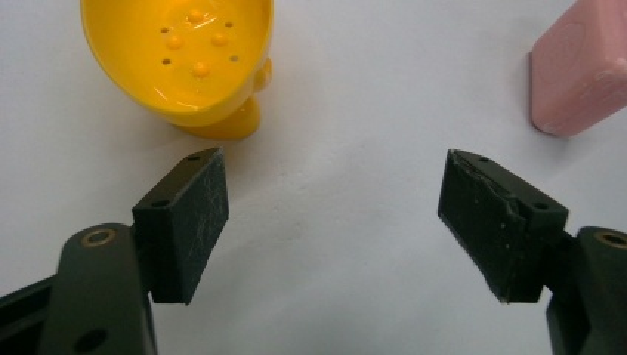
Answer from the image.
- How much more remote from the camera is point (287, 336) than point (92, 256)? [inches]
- 2.6 inches
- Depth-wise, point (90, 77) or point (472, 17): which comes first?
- point (90, 77)
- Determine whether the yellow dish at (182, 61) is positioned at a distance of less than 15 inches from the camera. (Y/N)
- Y
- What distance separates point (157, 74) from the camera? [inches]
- 5.8 inches
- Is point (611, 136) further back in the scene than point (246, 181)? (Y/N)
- Y
